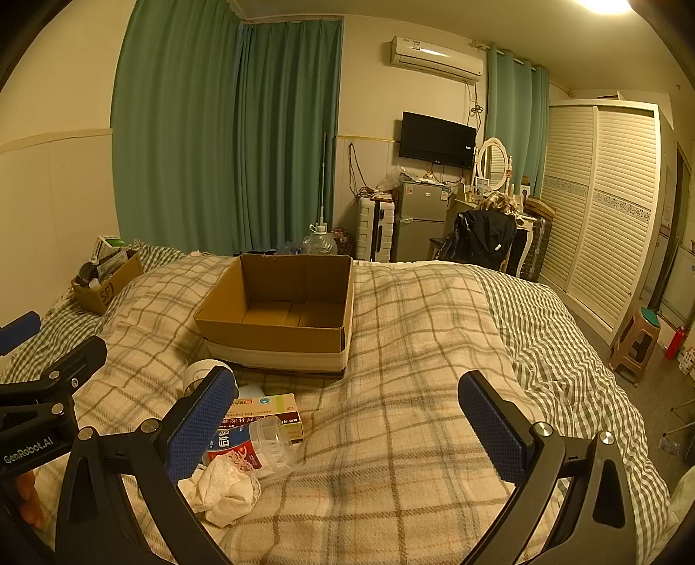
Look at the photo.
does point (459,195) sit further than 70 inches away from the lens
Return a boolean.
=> True
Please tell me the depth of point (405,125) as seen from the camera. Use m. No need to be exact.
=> 2.06 meters.
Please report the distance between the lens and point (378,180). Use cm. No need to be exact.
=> 233 centimeters.
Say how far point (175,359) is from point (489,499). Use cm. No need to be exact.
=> 43 centimeters.
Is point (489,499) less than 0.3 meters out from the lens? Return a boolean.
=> True
